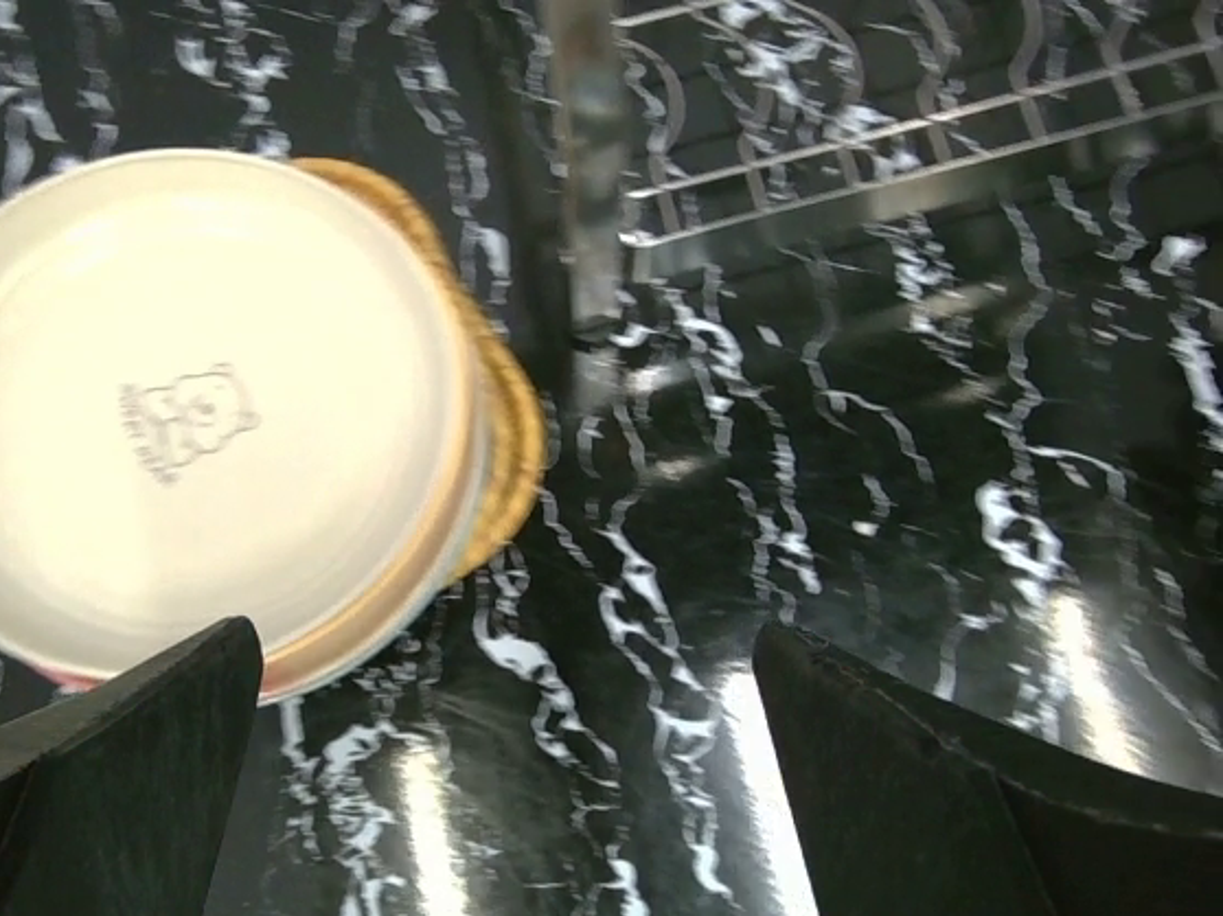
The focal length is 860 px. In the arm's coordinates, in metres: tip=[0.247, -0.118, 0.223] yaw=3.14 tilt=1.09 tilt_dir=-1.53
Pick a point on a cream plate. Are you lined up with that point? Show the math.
Cream plate: pixel (174, 393)
Spot straight below the gripper: (560, 692)
Offset right in the picture: about -0.139 m
Offset up in the picture: about 0.104 m
Picture right, in the arm's axes = (cos(yaw), sin(yaw)) = (cos(3.14), sin(3.14)) = (-1.000, 0.002)
Picture up, in the arm's axes = (-sin(yaw), cos(yaw)) = (-0.002, -1.000)
Move = offset right * picture right + offset up * picture up = -0.139 * (-1.000, 0.002) + 0.104 * (-0.002, -1.000) = (0.139, -0.104) m
Goal = tip + move = (0.247, -0.118) + (0.139, -0.104) = (0.386, -0.222) m
Distance to move = sqrt(0.139^2 + (-0.104)^2) = 0.174 m
Lined up (within 0.02 m)? 0.174 >= 0.02, so no
